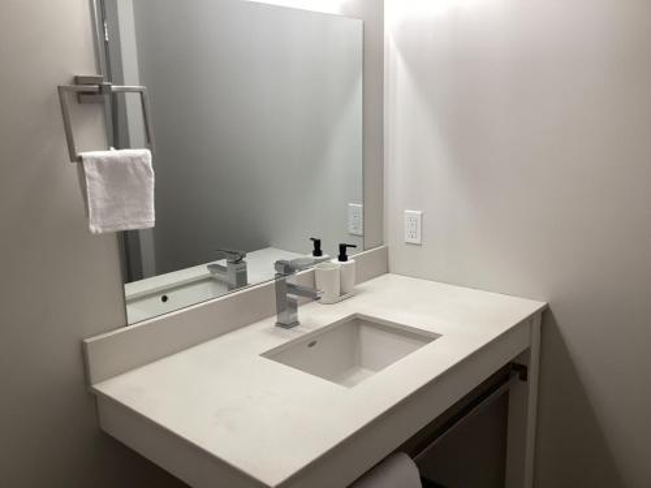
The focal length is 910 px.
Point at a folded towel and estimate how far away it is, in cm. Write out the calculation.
Location: (119, 190)
Edge pixels: (112, 151), (124, 229)
Size in the image = sqrt((124 - 112)^2 + (229 - 151)^2) = 79 px
Physical size: about 17.2 cm
Distance = focal length * physical size / size in the image = 910 * 17.2 / 79 = 198.1 cm
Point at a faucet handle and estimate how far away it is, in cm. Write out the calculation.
Location: (292, 264)
Edge pixels: (275, 267), (313, 262)
Size in the image = sqrt((313 - 275)^2 + (267 - 262)^2) = 38 px
Physical size: about 10.0 cm
Distance = focal length * physical size / size in the image = 910 * 10.0 / 38 = 239.5 cm
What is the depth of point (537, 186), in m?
2.413
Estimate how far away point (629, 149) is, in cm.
224.3
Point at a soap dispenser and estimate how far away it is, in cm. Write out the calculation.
Location: (346, 270)
Edge pixels: (344, 244), (348, 293)
Size in the image = sqrt((348 - 344)^2 + (293 - 244)^2) = 49 px
Physical size: about 13.8 cm
Distance = focal length * physical size / size in the image = 910 * 13.8 / 49 = 256.3 cm
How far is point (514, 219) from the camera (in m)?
2.474
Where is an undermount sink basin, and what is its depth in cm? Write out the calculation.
Location: (350, 349)
Edge pixels: (264, 357), (439, 336)
Size in the image = sqrt((439 - 264)^2 + (357 - 336)^2) = 176 px
Physical size: about 46.4 cm
Distance = focal length * physical size / size in the image = 910 * 46.4 / 176 = 239.9 cm
